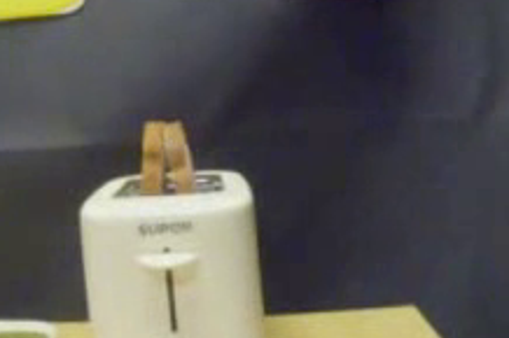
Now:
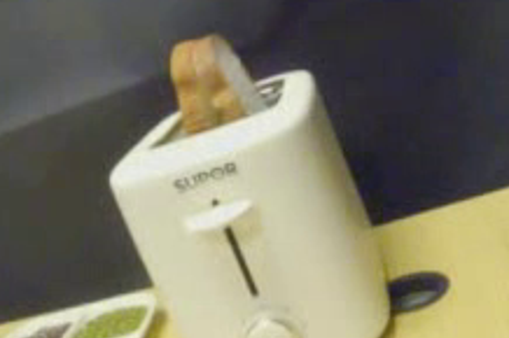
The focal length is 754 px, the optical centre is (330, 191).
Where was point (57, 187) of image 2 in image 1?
out of view
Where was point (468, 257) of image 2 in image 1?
out of view
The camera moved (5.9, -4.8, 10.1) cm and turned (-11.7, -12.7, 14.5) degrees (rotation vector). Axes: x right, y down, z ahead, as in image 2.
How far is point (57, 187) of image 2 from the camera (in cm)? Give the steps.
Match in image 1: out of view, so can't triangulate
Depth by eye ~ 73.7 cm
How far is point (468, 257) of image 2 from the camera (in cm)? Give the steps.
Match in image 1: out of view, so can't triangulate
Depth by eye ~ 53.7 cm
